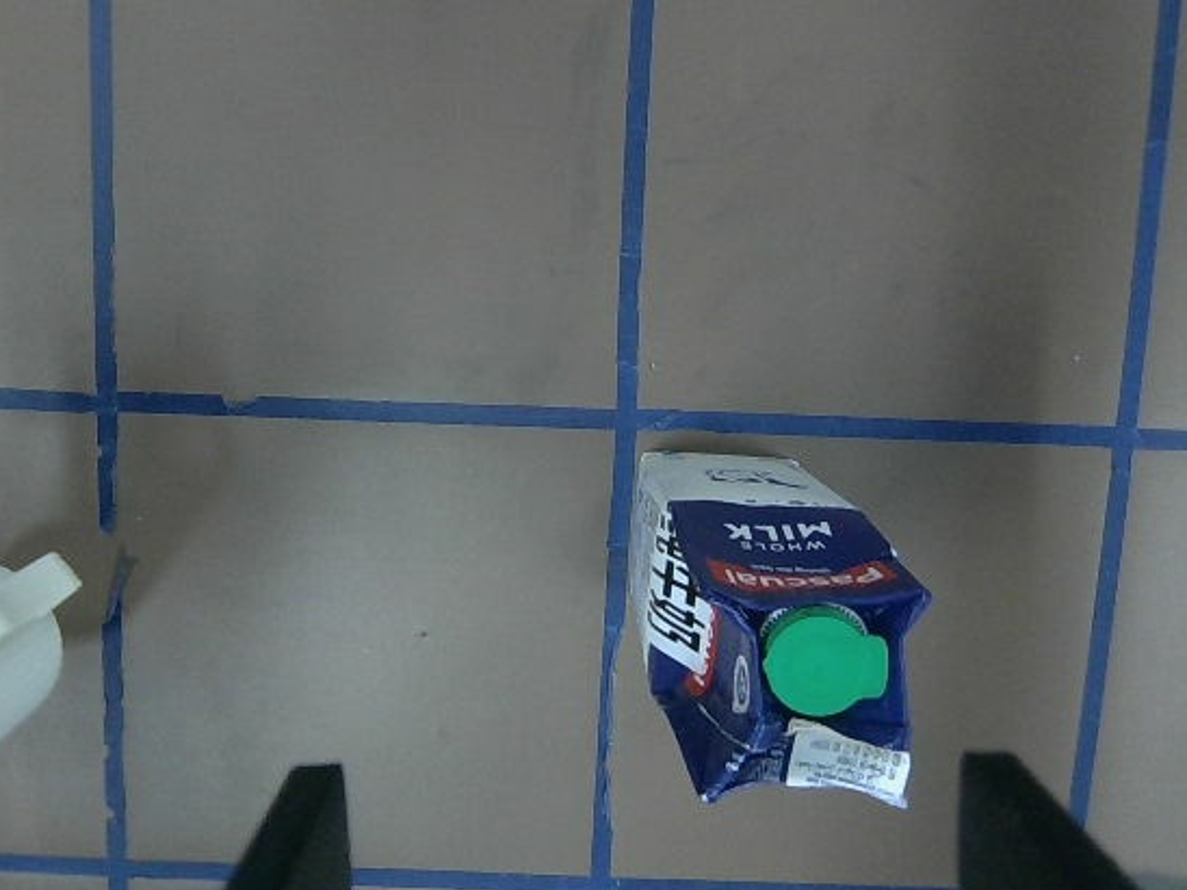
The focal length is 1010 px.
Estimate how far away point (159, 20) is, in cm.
44.7
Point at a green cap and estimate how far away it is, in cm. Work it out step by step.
Position in the image: (824, 665)
Endpoints: (765, 660), (887, 660)
Apparent span = 887 − 765 = 122 px
True span ≈ 3.5 cm
Depth = focal length × true span / apparent span = 1010 × 3.5 / 122 = 29.0 cm
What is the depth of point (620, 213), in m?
0.46
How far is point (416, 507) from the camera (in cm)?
47.9
